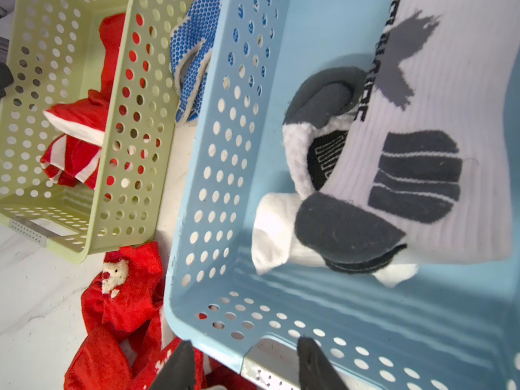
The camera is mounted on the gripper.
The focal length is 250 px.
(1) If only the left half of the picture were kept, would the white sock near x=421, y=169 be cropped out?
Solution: yes
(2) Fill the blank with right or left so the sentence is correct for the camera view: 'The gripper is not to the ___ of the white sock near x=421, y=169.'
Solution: right
